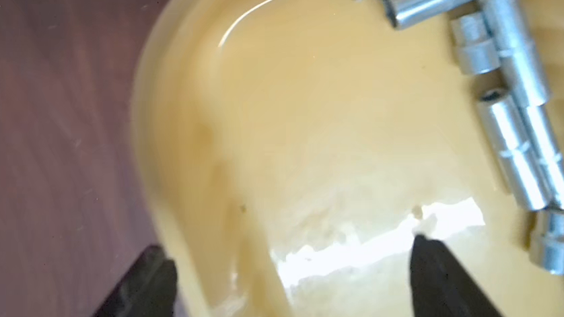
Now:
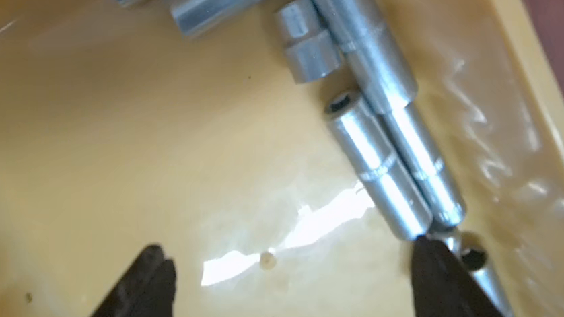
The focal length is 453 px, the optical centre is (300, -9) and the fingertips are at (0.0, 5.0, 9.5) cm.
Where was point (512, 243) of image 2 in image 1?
out of view
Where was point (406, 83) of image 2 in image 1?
[544, 88]
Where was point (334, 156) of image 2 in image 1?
[477, 136]
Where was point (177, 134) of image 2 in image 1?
[367, 100]
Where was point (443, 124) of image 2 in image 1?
out of view
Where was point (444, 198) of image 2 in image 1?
[560, 183]
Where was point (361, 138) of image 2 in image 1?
[505, 124]
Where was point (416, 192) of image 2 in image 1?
[540, 174]
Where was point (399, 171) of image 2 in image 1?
[530, 155]
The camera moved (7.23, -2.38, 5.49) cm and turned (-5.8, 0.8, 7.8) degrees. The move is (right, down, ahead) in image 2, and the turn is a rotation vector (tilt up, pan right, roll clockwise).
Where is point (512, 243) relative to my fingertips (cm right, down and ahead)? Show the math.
Same point in image 1: out of view, so can't triangulate
Estimated depth: about 15.7 cm
Right of the camera: about 7.4 cm
Down from the camera: about 8.2 cm
Offset = (right, down, depth) - fingertips = (7.4, 8.2, 15.7) - (0.0, 5.0, 9.5) = (7.4, 3.2, 6.2) cm
Would closing now pinch that exact spot? no
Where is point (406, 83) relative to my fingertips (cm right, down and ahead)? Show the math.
Same point in image 1: (544, 88)
Lens distortion: small
Without the rotation = (544, 88) rotated by (5.8, -0.8, -7.8) degrees = (540, 8)
Parallax in x = 540 - 406 = 134 px
Pixels from centre = 540 - 300 = 240 px
Depth = (focal length * move right - pixels from centre * move ahead) / parallax = (453 * 7.23 - 240 * 5.49) / 134 = (3275.19 - 1317.6) / 134 = 1957.59 / 134 = 14.6 cm
Right of the camera: about 3.4 cm
Down from the camera: about 2.8 cm
Offset = (right, down, depth) - fingertips = (3.4, 2.8, 14.6) - (0.0, 5.0, 9.5) = (3.4, -2.2, 5.1) cm
Would closing now pinch that exact spot? no
